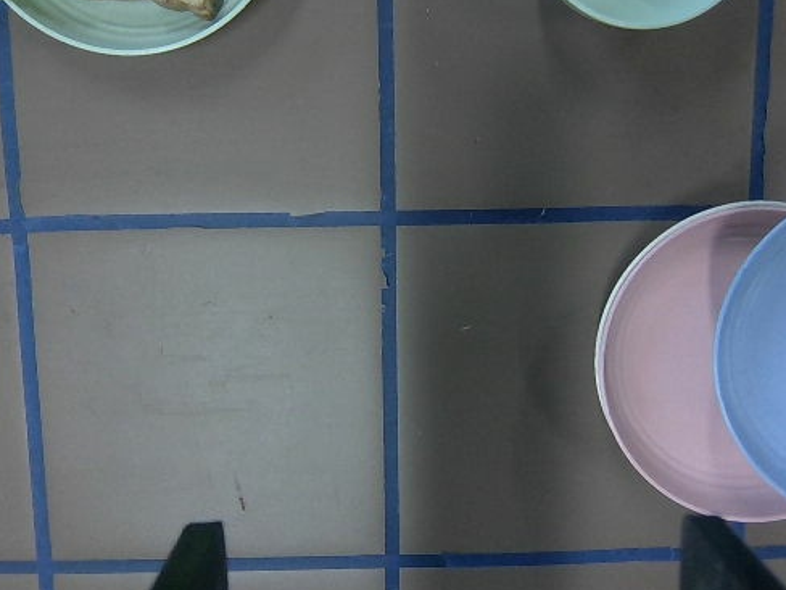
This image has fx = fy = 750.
Input: Is the pink plate @ (656, 332) left or right of the gripper, and by how much? I need it in cm. Reply in plain English.
Output: 16.0 centimeters to the right to line up with the pink plate @ (656, 332).
Input: How much should the hand move in the plane normal to the approach direction to point right at the cream-white plate @ (108, 26)? I need it in cm. Reply in plain English.
Output: Just 18.9 centimeters to the left and 17.1 centimeters up.
Input: In the approach direction, what's the distance between the fingertips and the cream-white plate @ (108, 26)? I need it in cm. Reply in plain English.
Output: 32.1 centimeters.
Input: How far forward is the pink plate @ (656, 332), measured from the fingertips along where the gripper points? I need it in cm. Reply in plain English.
Output: Close to 33.5 centimeters.
